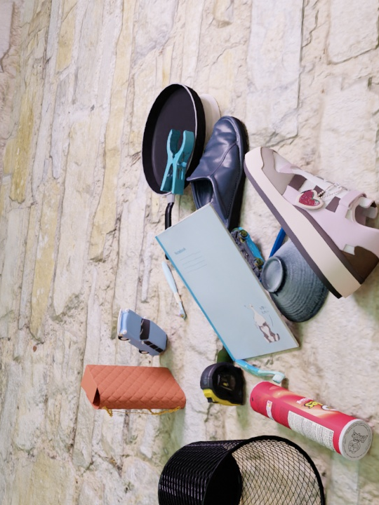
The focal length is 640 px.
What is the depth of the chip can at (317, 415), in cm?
89.8
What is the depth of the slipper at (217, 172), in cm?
117.0
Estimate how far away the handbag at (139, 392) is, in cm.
122.8
